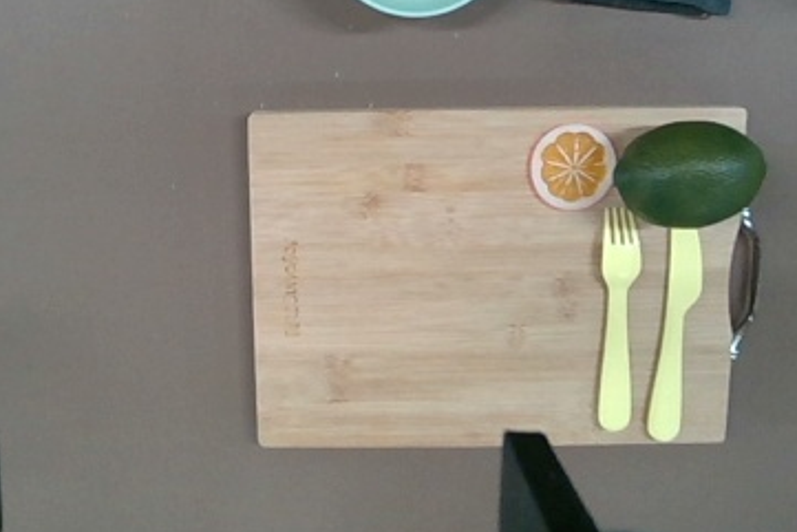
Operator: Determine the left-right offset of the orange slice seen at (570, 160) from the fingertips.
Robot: right: 7.2 in
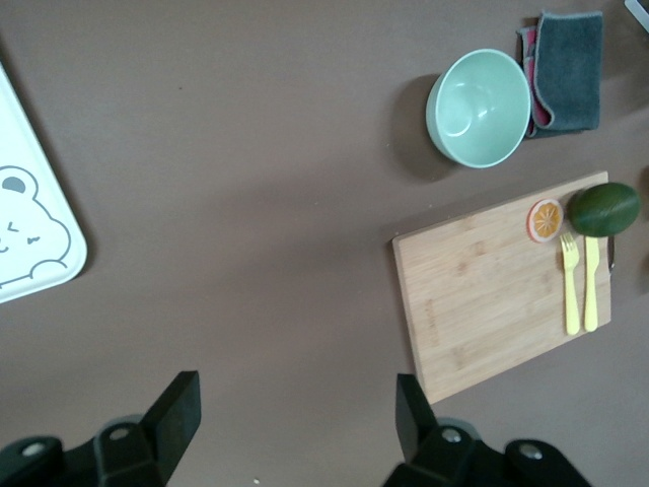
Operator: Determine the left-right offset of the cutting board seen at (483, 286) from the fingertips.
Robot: right: 8.6 in
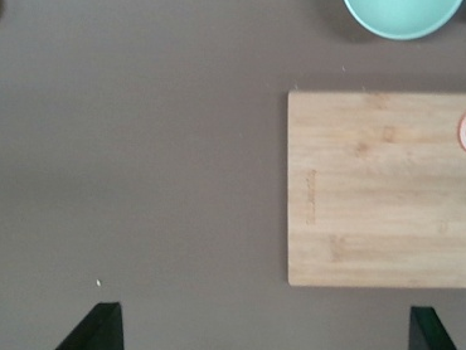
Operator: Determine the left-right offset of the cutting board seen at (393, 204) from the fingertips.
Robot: right: 4.7 in
